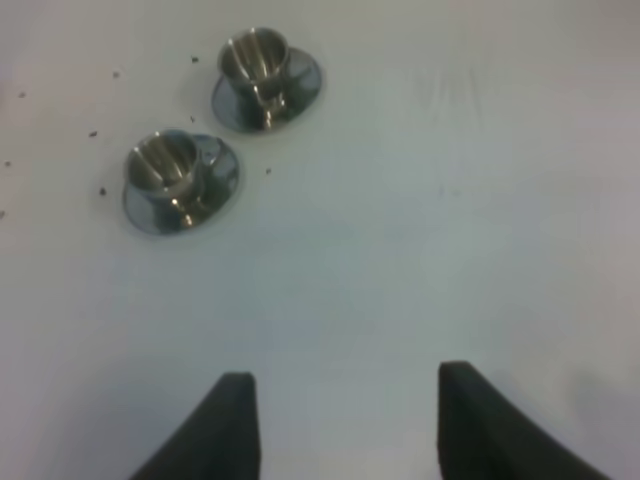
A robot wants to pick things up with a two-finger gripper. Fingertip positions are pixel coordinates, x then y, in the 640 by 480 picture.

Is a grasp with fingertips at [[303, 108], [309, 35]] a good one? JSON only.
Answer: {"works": false, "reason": "slips"}

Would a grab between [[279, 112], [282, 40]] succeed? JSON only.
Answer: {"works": true}

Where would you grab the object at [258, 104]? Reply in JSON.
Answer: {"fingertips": [[225, 108], [301, 47]]}

